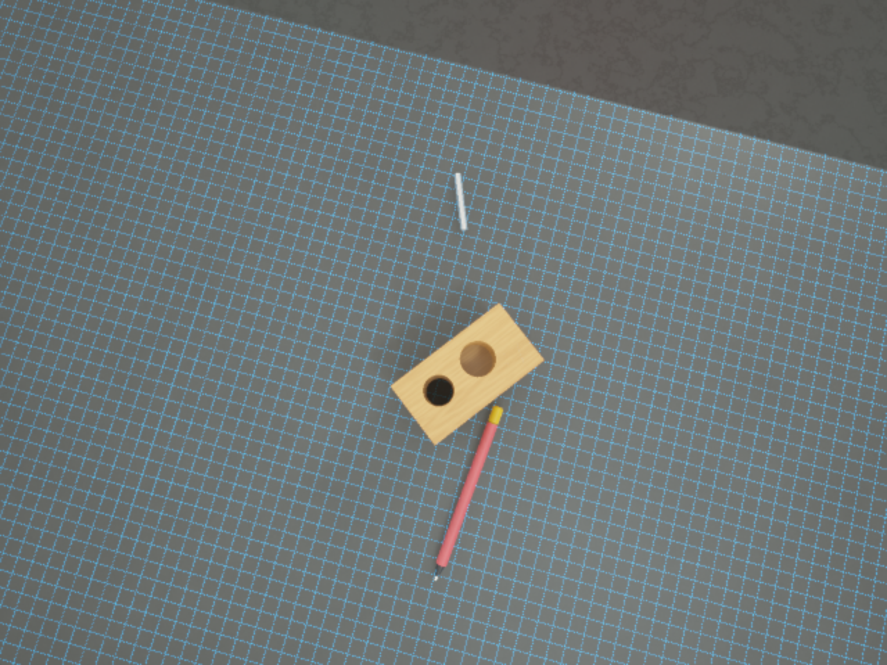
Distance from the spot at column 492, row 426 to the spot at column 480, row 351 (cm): 6
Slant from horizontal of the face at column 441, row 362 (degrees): 0
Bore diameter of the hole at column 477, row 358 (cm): 2
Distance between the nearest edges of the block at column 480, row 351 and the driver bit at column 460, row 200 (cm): 7
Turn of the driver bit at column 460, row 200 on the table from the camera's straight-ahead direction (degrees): 5
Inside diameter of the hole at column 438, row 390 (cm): 2
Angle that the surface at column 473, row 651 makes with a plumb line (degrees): 90
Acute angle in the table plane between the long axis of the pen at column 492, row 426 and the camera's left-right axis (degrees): 69
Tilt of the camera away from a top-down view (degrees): 7
